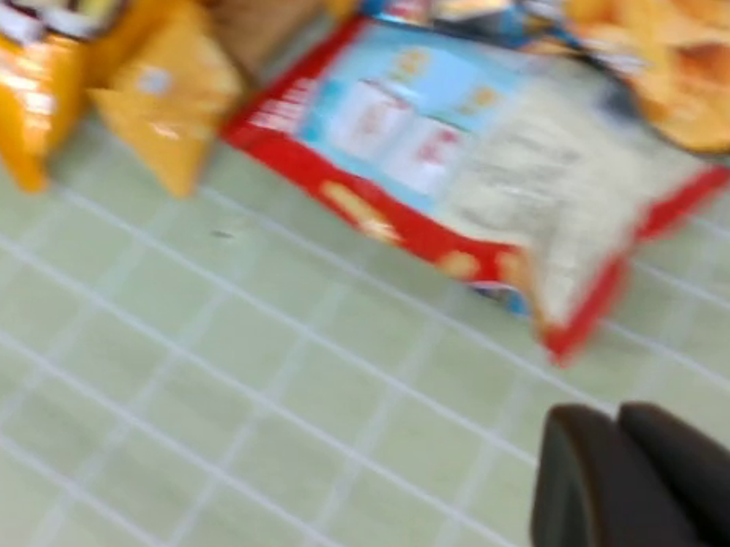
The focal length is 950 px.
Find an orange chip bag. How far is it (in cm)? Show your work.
Pixel: (166, 104)
Opposite edges: (134, 150), (226, 57)
Apparent size = sqrt((226 - 134)**2 + (150 - 57)**2) = 131 px
Physical size ~ 6.9 cm
Depth = focal length * physical size / apparent size = 950 * 6.9 / 131 = 50.0 cm
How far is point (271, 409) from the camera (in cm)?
43.3
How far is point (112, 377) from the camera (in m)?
0.436
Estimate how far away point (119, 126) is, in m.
0.465
